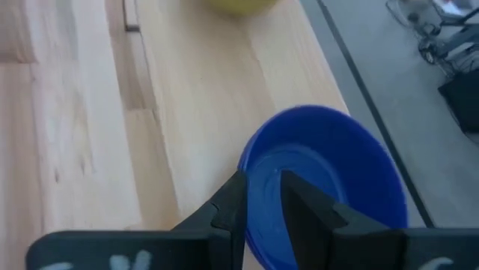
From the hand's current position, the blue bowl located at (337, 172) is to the right.
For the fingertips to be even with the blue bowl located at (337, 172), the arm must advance 5.7 centimetres.
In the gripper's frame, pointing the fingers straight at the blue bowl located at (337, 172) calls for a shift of 5.8 centimetres to the right and 3.0 centimetres down.
